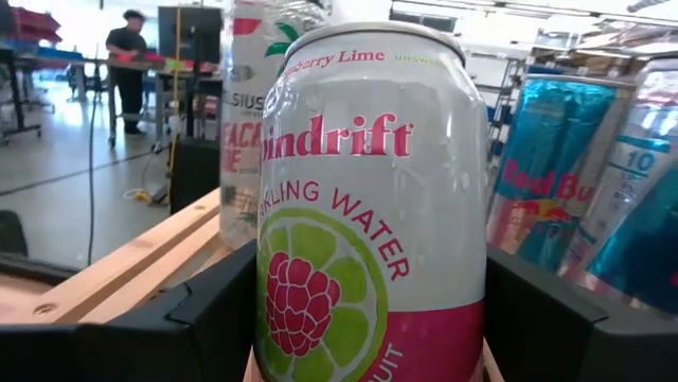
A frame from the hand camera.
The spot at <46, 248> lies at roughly 187.4 cm from the camera.
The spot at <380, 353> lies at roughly 7.5 cm from the camera.
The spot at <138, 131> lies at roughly 422.2 cm from the camera.
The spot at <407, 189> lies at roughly 7.7 cm from the camera.
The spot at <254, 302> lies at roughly 8.9 cm from the camera.
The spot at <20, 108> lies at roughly 375.4 cm from the camera.
